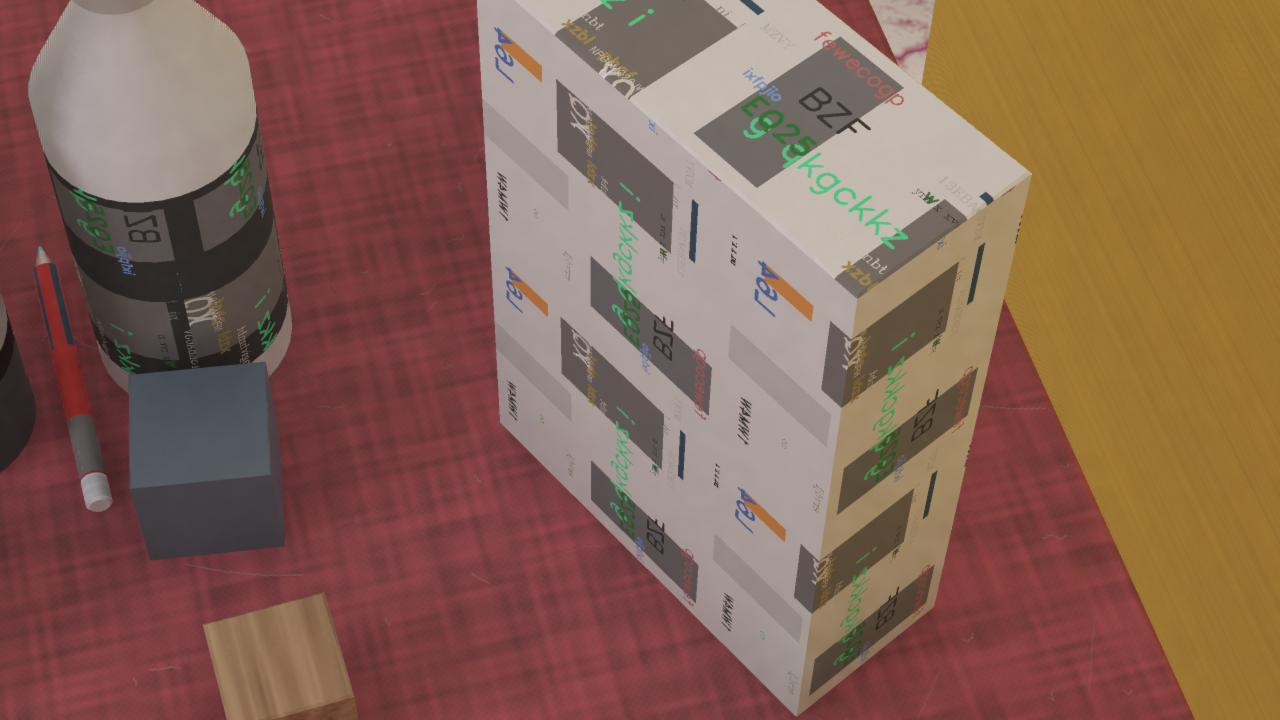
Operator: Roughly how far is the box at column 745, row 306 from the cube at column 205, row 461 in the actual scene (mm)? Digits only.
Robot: 215
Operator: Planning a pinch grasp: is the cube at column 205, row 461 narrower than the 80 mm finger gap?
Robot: yes
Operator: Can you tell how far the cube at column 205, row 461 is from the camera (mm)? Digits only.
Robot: 771
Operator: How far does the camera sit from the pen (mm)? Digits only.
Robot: 830
